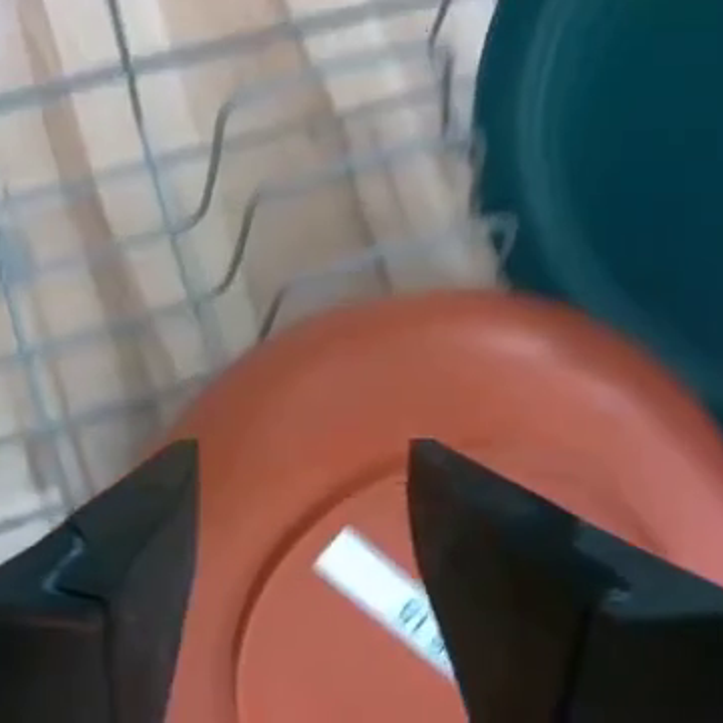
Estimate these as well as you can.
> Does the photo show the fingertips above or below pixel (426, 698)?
above
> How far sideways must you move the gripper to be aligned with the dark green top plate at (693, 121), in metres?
right: 0.122 m
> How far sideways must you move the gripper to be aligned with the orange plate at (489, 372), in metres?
right: 0.046 m
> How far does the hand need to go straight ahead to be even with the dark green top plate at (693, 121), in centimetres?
approx. 11.9 cm
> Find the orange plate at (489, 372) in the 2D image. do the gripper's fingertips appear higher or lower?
lower
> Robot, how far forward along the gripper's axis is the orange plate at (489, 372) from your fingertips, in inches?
approx. 2.3 in
